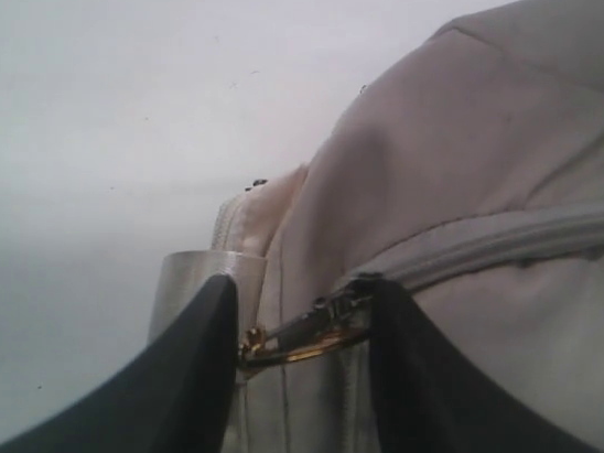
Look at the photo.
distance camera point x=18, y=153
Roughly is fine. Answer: 0.34 m
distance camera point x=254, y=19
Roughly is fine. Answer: 0.36 m
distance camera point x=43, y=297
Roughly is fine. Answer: 0.31 m
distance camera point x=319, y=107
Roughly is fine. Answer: 0.34 m
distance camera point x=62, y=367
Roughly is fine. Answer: 0.30 m
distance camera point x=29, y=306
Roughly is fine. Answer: 0.31 m
